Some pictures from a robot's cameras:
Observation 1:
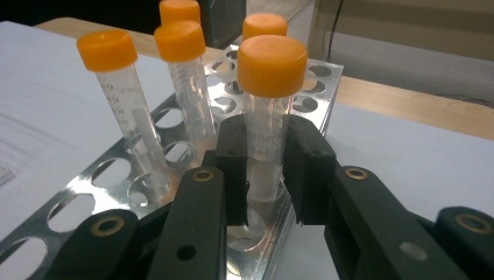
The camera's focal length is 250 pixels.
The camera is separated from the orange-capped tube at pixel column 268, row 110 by 7.9 centimetres.
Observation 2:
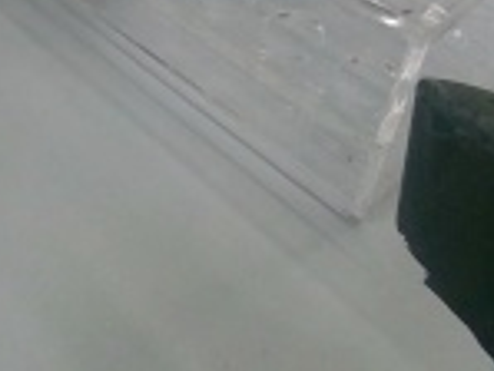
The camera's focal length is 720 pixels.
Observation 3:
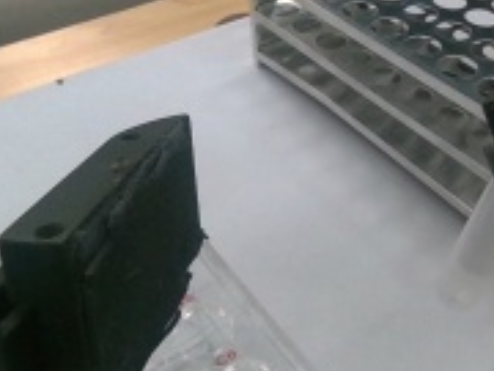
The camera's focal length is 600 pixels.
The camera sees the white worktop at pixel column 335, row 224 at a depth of 30.0 centimetres.
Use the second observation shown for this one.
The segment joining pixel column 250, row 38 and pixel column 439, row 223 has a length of 10.7 centimetres.
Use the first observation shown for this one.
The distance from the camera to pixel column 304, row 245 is 17.4 centimetres.
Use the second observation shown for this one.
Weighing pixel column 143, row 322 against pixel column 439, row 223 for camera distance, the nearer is pixel column 439, row 223.
